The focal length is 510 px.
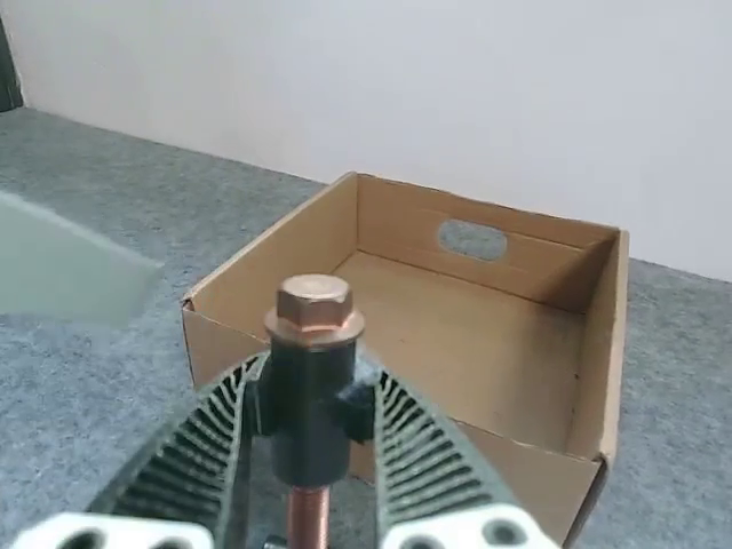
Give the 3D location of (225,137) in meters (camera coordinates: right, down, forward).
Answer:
(-0.155, -0.144, 0.543)

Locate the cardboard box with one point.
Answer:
(275, 280)

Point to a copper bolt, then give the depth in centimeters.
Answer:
[315,311], 10.6 centimeters

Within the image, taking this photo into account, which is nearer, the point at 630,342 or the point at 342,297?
the point at 342,297

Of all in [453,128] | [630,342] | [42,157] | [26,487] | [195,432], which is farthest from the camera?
[42,157]

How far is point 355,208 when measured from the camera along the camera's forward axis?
38.8cm

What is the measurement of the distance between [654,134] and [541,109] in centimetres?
8.1

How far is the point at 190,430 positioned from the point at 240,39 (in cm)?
46.1

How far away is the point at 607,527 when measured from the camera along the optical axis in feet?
0.73

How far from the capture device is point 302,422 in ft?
0.36

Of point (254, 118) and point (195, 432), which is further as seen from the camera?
point (254, 118)

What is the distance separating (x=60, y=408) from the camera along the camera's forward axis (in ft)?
0.86

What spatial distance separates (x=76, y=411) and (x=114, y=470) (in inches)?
1.88

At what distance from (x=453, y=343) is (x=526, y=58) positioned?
0.22 m

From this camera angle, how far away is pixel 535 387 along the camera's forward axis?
29.5 centimetres

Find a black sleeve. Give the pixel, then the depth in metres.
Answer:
(307,426), 0.111 metres

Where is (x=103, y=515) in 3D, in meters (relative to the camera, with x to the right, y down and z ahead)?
(-0.039, 0.035, 0.075)

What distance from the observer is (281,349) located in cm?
10.6

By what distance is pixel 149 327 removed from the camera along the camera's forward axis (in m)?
0.32

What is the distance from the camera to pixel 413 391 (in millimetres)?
109
